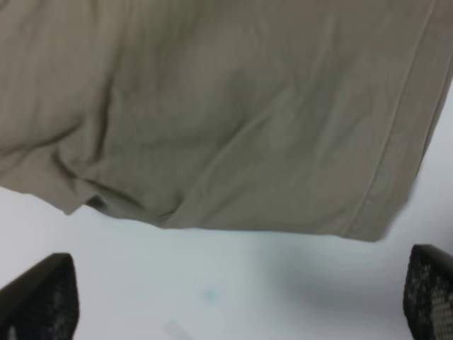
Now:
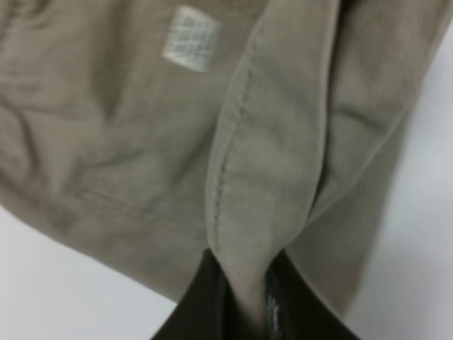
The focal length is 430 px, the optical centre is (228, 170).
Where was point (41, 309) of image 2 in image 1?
[96, 252]
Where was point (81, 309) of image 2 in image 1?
[136, 254]
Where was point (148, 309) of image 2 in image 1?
[203, 258]
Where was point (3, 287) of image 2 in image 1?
[59, 229]
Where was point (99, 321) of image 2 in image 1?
[154, 267]
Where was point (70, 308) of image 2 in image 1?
[125, 253]
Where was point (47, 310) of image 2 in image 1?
[102, 254]
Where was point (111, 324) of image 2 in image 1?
[166, 271]
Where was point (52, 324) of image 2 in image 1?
[107, 269]
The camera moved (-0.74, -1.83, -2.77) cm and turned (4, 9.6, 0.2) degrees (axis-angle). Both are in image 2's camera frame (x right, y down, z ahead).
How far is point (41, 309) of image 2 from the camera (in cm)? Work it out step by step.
Same point in image 1: (96, 252)
Lens distortion: small
Corrected for the turn = (96, 252) rotated by (-4, -9.6, -0.2) degrees = (9, 291)
Parallax in x = 9 − 41 = -32 px
Pixels from centre = 9 − 228 = -219 px
Depth = (focal length × move right − pixels from centre × move ahead) ÷ parallax = (430 × (-0.74) − (-219) × (-2.77)) ÷ (-32) = (-318.2 − 606.63) ÷ (-32) = -924.83 ÷ (-32) = 28.9 cm
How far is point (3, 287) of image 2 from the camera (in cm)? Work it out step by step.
Same point in image 1: (59, 229)
Lens distortion: small
Corrected for the turn = (59, 229) rotated by (-4, -9.6, -0.2) degrees = (-34, 267)
Parallax in x = -34 − 3 = -37 px
Pixels from centre = -34 − 228 = -262 px
Depth = (focal length × move right − pixels from centre × move ahead) ÷ parallax = (430 × (-0.74) − (-262) × (-2.77)) ÷ (-37) = (-318.2 − 725.74) ÷ (-37) = -1043.94 ÷ (-37) = 28.2 cm
